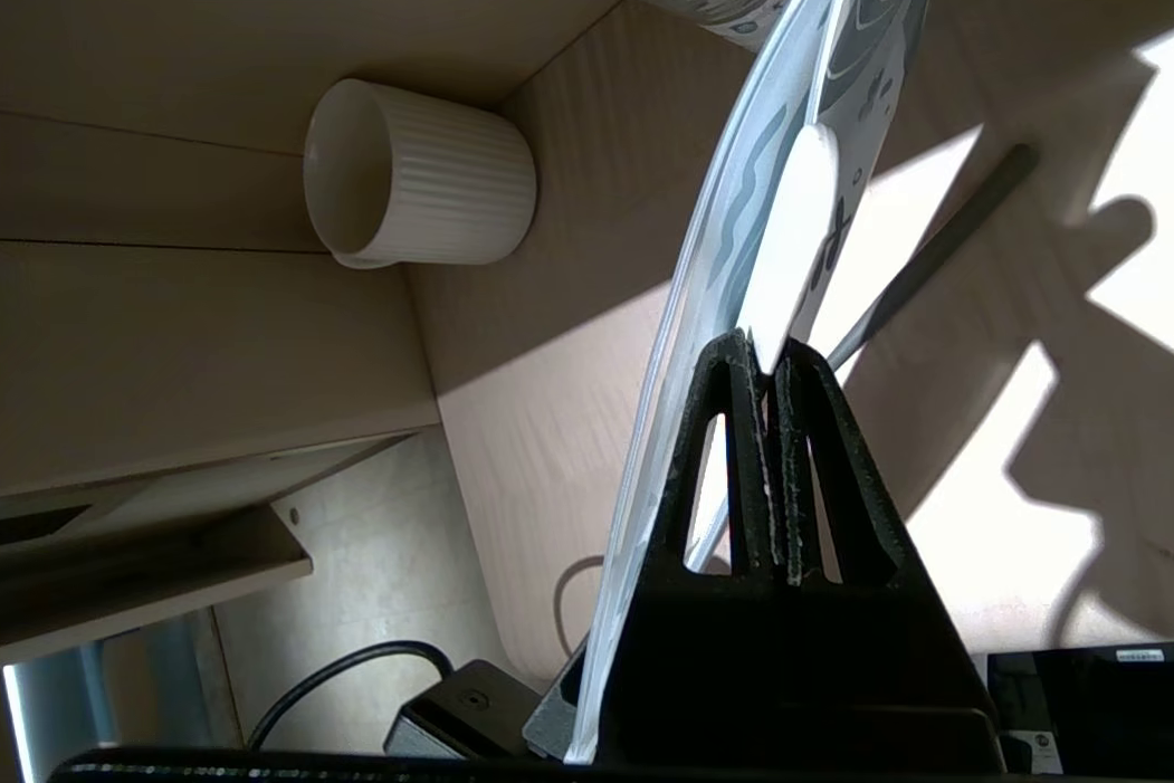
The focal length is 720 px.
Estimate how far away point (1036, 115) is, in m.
0.258
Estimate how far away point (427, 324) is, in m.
0.553
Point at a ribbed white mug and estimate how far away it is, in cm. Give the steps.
Location: (420, 190)
Opposite edges: (303, 174), (535, 174)
Span in the image = 535 - 303 = 232 px
True span ≈ 13.8 cm
Depth = focal length * true span / span in the image = 720 * 13.8 / 232 = 42.8 cm
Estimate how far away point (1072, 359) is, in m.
0.258
